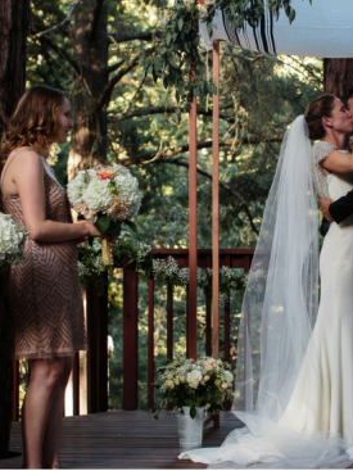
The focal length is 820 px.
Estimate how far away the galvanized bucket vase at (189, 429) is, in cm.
466.8
